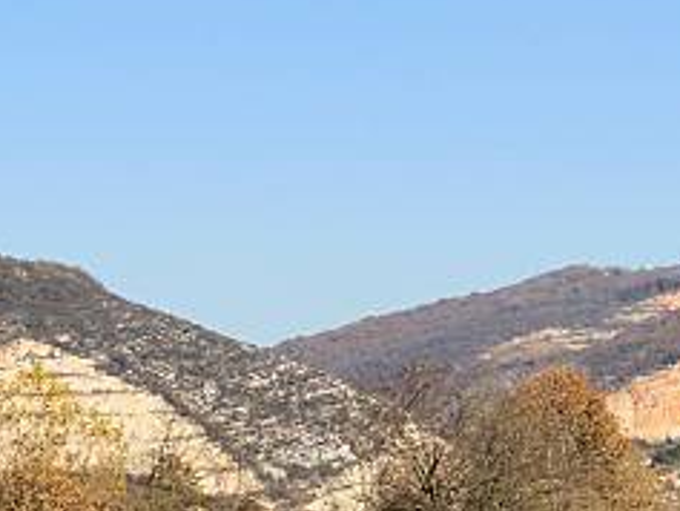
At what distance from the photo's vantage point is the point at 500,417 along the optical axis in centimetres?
7636

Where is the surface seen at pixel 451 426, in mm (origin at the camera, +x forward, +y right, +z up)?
(75249, 3788, -5782)

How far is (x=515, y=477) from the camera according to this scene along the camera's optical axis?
74.9 m

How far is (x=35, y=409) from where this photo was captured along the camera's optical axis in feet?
259

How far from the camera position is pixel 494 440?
7491 centimetres

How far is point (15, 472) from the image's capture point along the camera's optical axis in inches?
2912

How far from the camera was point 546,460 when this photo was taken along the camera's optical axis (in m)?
78.4

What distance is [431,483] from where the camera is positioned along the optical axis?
73.4 metres

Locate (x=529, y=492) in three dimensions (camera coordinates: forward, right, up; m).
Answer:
(75.58, 6.45, -8.06)

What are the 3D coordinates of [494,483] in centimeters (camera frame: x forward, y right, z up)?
(7405, 517, -761)

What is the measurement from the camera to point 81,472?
79060 mm

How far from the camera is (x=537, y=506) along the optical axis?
250 ft

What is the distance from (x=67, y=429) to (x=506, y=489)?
1538 cm
